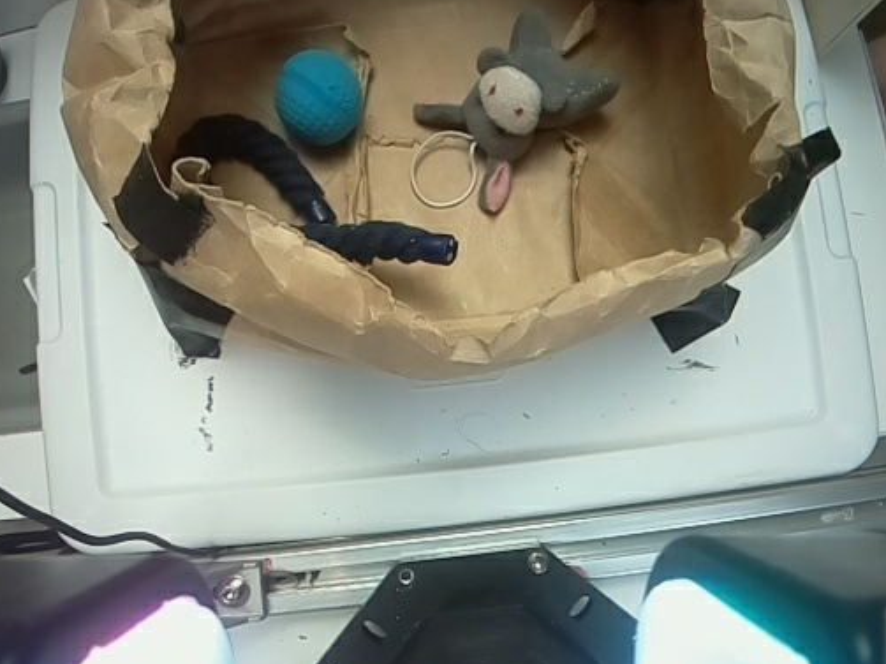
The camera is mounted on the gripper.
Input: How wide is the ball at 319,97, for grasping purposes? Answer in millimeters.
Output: 39 millimetres
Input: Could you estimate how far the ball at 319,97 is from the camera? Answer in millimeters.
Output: 250 millimetres
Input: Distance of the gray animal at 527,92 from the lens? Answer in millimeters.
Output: 246 millimetres
